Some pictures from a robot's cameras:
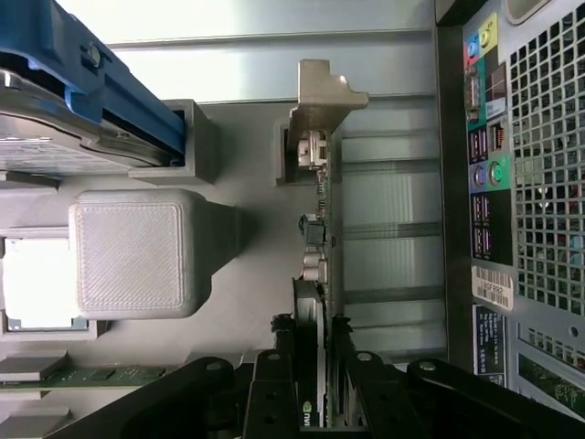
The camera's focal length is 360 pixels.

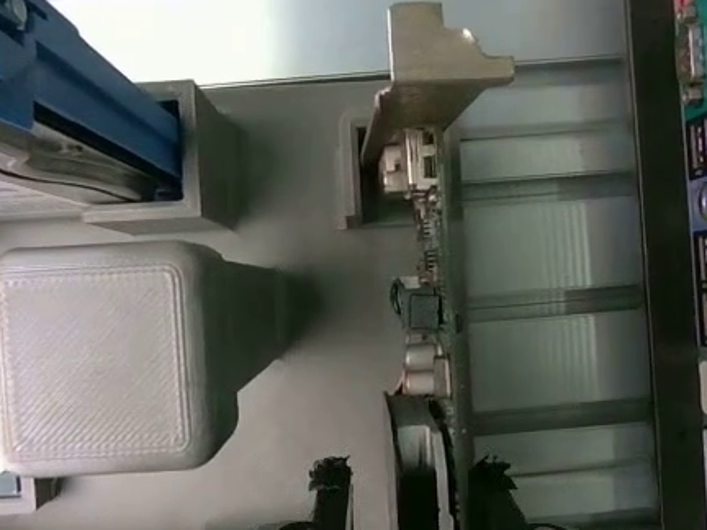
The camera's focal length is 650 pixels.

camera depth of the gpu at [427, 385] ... 15.1 centimetres
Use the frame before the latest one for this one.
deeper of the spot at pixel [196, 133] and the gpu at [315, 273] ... the spot at pixel [196, 133]
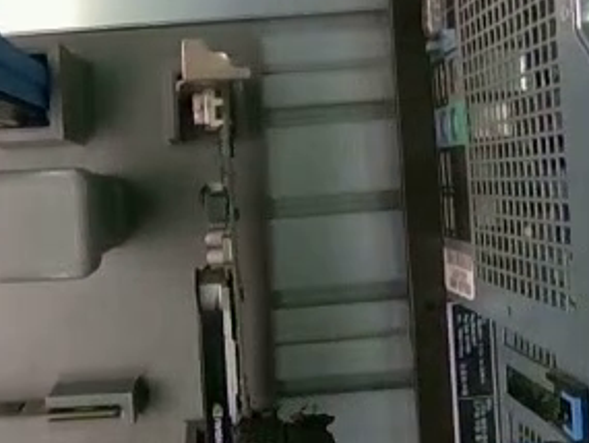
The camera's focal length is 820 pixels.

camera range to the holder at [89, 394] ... 32.8 centimetres
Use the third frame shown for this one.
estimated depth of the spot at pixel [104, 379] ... 34.9 centimetres
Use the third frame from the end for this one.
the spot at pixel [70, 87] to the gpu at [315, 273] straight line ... 10.7 centimetres
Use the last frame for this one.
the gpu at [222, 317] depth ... 27.7 centimetres
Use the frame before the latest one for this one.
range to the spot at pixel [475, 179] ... 22.4 centimetres
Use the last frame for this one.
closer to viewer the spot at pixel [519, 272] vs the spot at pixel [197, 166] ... the spot at pixel [519, 272]
